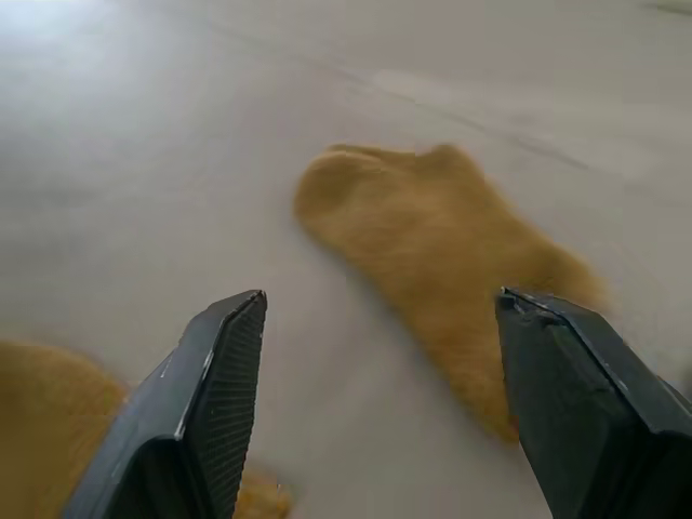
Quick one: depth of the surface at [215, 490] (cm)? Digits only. 6.5
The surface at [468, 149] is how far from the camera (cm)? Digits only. 23.5
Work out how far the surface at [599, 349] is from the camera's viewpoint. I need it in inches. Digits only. 2.6
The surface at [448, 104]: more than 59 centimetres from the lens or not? No.
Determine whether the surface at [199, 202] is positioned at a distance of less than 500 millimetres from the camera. Yes.
